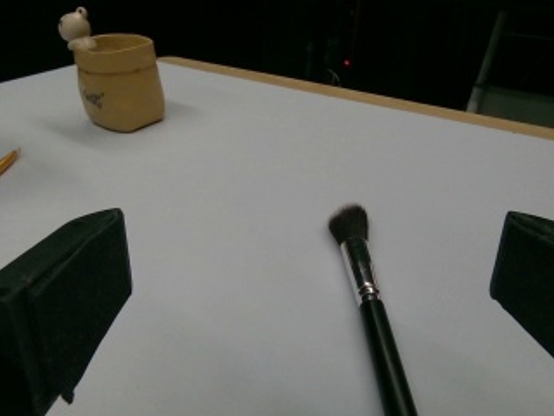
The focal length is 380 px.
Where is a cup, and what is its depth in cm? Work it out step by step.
Pixel: (120, 87)
Edge pixels: (81, 90), (159, 74)
Apparent size = √((159 - 81)² + (90 - 74)²) = 80 px
True size ≈ 7.5 cm
Depth = focal length · true size / apparent size = 380 · 7.5 / 80 = 35.6 cm
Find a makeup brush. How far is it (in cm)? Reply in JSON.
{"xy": [348, 221], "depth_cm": 22.1}
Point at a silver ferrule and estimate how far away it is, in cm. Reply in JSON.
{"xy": [354, 250], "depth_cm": 20.4}
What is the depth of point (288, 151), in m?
0.33
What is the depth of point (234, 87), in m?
0.49
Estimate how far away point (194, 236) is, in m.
0.23
